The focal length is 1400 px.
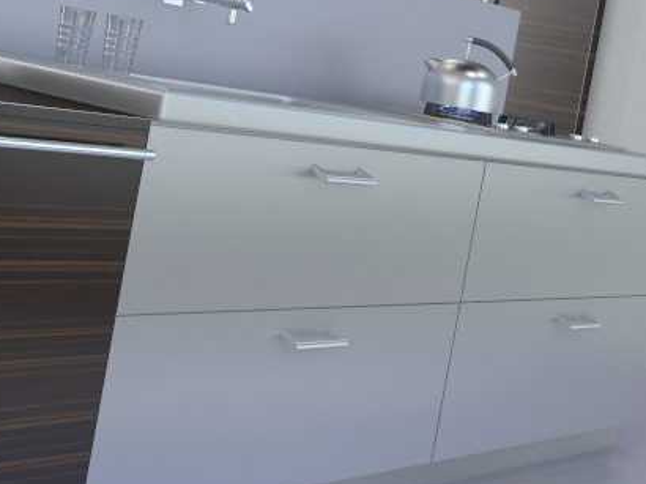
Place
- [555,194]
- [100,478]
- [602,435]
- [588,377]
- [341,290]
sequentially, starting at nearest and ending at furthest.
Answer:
[100,478] < [341,290] < [555,194] < [588,377] < [602,435]

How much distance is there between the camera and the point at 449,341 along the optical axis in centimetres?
345

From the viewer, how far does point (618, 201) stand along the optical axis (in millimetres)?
3846

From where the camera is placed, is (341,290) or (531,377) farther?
(531,377)

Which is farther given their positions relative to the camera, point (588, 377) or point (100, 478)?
point (588, 377)

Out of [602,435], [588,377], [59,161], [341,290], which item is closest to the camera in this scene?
[59,161]

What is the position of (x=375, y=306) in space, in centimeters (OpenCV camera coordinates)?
(12, 14, 319)

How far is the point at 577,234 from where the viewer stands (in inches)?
150

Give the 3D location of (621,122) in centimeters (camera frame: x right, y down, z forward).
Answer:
(124, -49, 571)

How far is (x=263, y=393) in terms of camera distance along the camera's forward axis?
2963mm

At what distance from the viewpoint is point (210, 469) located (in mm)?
2893

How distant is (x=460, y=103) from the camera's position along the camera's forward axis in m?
3.77

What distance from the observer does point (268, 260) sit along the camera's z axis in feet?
9.46

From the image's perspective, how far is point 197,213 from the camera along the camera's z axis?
2704mm

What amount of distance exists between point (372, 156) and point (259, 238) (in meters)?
0.37

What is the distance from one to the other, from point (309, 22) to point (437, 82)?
15.6 inches

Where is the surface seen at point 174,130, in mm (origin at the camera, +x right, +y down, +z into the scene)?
(-274, -208, 2610)

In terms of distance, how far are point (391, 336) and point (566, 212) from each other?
2.47ft

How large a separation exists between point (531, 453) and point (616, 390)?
0.38 m

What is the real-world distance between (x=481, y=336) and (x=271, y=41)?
0.97 metres

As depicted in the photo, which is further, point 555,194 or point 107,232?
point 555,194

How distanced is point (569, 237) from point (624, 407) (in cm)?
73

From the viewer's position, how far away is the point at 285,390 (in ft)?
9.90
